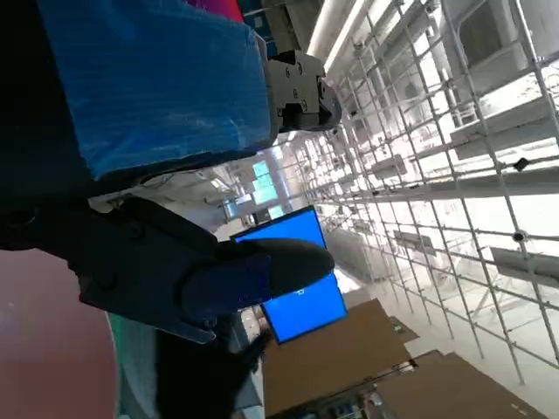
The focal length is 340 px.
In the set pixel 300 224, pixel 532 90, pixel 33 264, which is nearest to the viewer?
pixel 33 264

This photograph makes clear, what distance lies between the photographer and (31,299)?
303 millimetres

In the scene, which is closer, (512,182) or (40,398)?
(40,398)

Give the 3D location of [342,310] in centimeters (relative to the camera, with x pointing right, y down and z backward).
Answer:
(28.3, 43.5, -150.8)

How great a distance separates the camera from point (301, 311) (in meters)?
1.478

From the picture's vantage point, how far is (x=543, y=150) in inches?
100.85

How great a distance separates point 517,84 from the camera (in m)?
2.603

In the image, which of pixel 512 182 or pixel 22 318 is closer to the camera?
pixel 22 318

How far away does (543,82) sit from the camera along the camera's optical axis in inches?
91.50

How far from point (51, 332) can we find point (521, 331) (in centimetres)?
414.7

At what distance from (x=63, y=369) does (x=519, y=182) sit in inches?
129.96

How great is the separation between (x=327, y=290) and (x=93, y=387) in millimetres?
1241

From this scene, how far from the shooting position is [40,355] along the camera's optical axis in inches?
12.10

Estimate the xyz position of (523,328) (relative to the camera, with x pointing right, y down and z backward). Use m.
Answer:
(2.412, 1.153, -3.337)

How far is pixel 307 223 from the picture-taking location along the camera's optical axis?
138.6 cm

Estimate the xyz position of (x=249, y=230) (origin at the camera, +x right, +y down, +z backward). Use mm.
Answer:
(-115, 76, -1359)

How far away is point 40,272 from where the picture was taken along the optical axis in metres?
0.297

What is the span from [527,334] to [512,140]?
6.336 feet

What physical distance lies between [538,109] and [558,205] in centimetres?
77.1

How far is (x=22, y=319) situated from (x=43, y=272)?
4.8 cm

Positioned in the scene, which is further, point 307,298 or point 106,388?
point 307,298

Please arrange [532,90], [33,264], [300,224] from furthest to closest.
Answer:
[532,90] > [300,224] > [33,264]

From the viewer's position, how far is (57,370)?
0.307 metres
